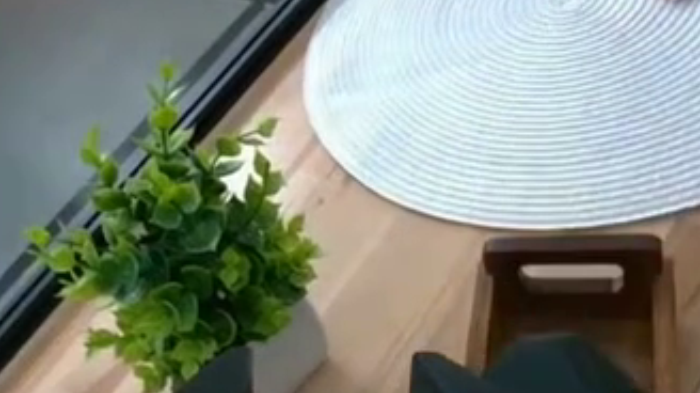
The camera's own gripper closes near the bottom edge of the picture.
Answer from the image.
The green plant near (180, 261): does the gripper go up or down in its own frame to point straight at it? In the gripper's own frame, pointing straight at the green plant near (180, 261) requires the gripper to move down.
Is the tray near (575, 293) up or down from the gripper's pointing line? To aim directly at the tray near (575, 293), the end effector must shift, in its own frame, down.
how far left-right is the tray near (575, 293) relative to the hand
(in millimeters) Maybe 125mm to the right.
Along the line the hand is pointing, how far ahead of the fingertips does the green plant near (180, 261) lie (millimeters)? Still 177mm.
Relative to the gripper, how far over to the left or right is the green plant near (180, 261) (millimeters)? Roughly 53mm to the left for the green plant near (180, 261).
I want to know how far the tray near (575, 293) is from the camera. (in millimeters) Depth: 318mm.
